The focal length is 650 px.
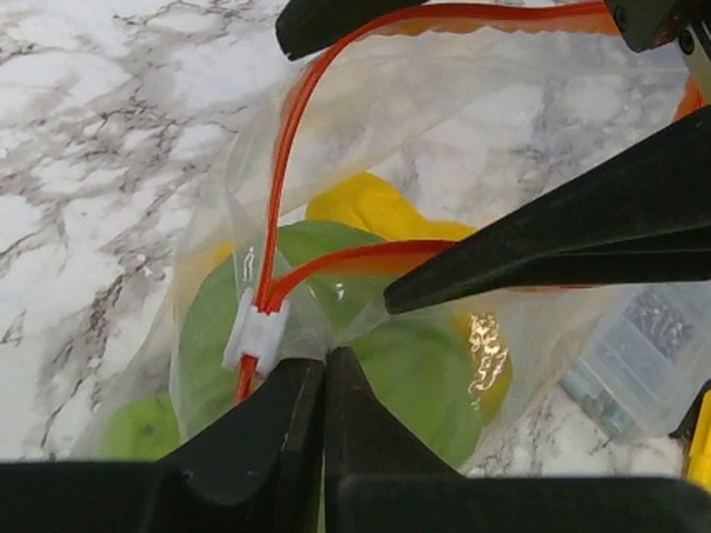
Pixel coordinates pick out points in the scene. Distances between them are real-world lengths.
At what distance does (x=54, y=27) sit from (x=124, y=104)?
0.073 metres

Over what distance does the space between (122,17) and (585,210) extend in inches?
16.72

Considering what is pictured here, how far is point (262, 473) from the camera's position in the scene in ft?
0.241

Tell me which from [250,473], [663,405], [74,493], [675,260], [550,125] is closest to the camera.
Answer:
[74,493]

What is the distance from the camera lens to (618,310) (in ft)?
1.416

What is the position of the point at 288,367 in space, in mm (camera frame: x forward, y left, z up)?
(123, 13, -19)

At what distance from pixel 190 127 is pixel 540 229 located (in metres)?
0.345

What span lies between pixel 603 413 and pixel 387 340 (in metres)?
0.288

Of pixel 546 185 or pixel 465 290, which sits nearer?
pixel 465 290

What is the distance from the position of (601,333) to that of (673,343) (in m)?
0.079

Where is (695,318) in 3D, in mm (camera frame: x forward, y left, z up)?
(475, -249, -38)

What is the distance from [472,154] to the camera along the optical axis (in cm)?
51.3

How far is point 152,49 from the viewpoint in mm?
445

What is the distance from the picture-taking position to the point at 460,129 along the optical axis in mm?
524

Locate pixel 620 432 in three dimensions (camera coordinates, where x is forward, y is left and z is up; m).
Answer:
(0.409, -0.167, -0.105)

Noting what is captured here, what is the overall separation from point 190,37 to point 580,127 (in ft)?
1.135

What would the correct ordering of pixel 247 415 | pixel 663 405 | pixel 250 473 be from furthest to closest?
pixel 663 405
pixel 247 415
pixel 250 473

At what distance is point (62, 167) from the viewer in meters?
0.370

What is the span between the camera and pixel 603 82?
25.62 inches

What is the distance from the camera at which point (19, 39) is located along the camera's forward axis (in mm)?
406

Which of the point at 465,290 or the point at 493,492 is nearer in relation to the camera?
the point at 493,492

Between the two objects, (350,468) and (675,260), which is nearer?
(350,468)

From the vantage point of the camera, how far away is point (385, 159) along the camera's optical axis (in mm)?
469
